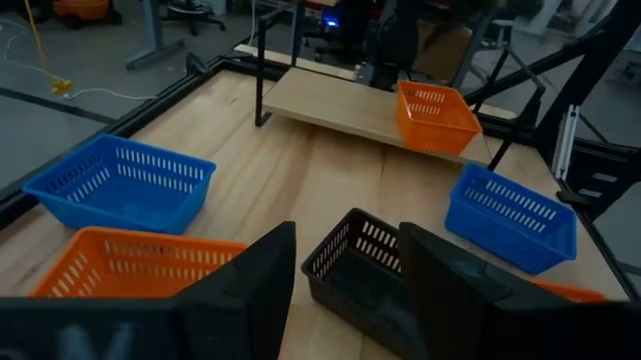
Say whether the blue basket at (x=482, y=213) is left of the gripper. (Y/N) N.
From the wrist camera view, is the orange basket at (x=439, y=126) on the gripper's left side? (Y/N) N.
After a 20 cm push forward along its pointing axis, is the end effector still shy of the blue basket at (x=482, y=213)? (Y/N) Y.
What's the distance to the orange basket at (x=439, y=126) from the camera position (cm)? Roughly is fine. Tell me briefly. It's roughly 50 cm from the lens.
